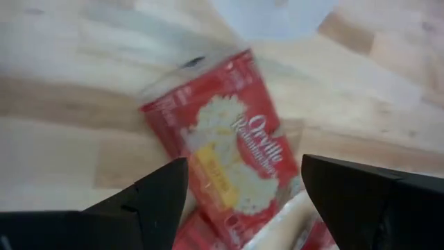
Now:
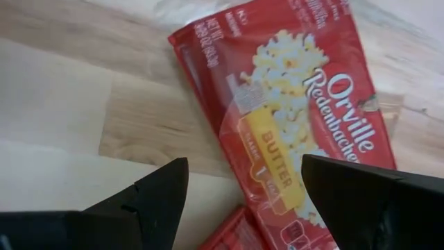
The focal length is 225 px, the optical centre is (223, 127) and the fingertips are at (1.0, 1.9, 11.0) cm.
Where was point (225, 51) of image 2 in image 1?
[177, 114]
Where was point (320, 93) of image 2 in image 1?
[243, 130]
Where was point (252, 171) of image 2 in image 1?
[201, 187]
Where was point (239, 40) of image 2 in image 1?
[187, 106]
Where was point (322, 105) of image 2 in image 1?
[245, 137]
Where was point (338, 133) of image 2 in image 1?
[258, 153]
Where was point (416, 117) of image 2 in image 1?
[313, 132]
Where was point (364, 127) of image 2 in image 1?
[275, 147]
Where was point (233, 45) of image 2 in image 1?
[183, 109]
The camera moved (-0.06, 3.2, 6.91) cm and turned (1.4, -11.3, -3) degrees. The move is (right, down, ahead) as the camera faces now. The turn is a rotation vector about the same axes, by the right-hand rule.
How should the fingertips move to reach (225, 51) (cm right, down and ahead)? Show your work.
Match in image 1: (177, 114)
Lens distortion: small
Without the rotation = (177, 114) rotated by (-1.4, 11.3, 3) degrees = (223, 119)
Shift in y = 119 - 51 = 68 px
Pixels from centre = 119 - 127 = -8 px
Depth = (focal length * move down - pixels from centre * move ahead) / shift = (225 * 3.2 - (-8) * 6.91) / 68 = (720 - (-55.28)) / 68 = 775.28 / 68 = 11.4 cm
Right of the camera = (x - centre x) * depth / focal length = (225 - 223) * 11.4 / 225 = 0.1 cm
Down from the camera = (y - centre y) * depth / focal length = (51 - 127) * 11.4 / 225 = -3.9 cm
From the fingertips = (right, down, depth) - fingertips = (0.1, -3.9, 11.4) - (1.0, 1.9, 11.0) = (-0.9, -5.8, 0.4) cm
Would closing now pinch that exact spot? no
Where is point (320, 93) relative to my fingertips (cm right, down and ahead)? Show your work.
Match in image 1: (243, 130)
Lens distortion: small
Without the rotation = (243, 130) rotated by (-1.4, 11.3, 3) degrees = (289, 138)
Shift in y = 138 - 93 = 45 px
Pixels from centre = 138 - 127 = 11 px
Depth = (focal length * move down - pixels from centre * move ahead) / shift = (225 * 3.2 - 11 * 6.91) / 45 = (720 - 76.01) / 45 = 643.99 / 45 = 14.3 cm
Right of the camera = (x - centre x) * depth / focal length = (320 - 223) * 14.3 / 225 = 6.2 cm
Down from the camera = (y - centre y) * depth / focal length = (93 - 127) * 14.3 / 225 = -2.2 cm
From the fingertips = (right, down, depth) - fingertips = (6.2, -2.2, 14.3) - (1.0, 1.9, 11.0) = (5.2, -4.1, 3.3) cm
Would closing now pinch that exact spot? no
